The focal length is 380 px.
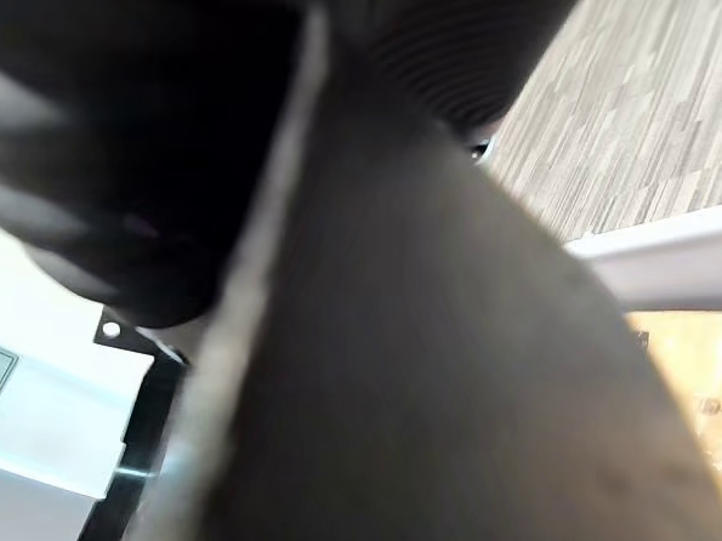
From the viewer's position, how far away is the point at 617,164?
0.83 meters

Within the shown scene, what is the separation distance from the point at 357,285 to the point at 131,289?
37 millimetres

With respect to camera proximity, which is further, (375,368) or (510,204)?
(510,204)

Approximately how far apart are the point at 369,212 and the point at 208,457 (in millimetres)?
47

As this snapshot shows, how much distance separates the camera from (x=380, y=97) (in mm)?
68

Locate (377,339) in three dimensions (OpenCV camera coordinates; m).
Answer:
(0.003, 0.012, 0.065)

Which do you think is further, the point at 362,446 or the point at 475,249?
the point at 475,249

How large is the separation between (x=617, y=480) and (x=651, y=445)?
2.7cm

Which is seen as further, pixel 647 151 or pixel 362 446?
pixel 647 151

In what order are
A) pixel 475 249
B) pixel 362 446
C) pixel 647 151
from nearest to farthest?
pixel 362 446 < pixel 475 249 < pixel 647 151

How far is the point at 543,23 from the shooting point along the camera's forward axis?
6.5cm

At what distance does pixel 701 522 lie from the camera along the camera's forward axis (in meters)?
0.12

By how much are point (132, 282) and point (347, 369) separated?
1.45 inches

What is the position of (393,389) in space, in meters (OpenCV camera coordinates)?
(0.005, 0.020, 0.063)

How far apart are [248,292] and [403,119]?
1.68 inches

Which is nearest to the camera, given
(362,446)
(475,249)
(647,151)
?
(362,446)

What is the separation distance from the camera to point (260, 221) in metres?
0.06

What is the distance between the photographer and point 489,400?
0.237 feet

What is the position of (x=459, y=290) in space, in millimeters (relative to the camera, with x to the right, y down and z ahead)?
(20, 4, 77)

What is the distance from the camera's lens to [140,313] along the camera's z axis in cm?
6.6

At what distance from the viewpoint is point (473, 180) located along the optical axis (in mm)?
86

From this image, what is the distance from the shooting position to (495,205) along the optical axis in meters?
0.09
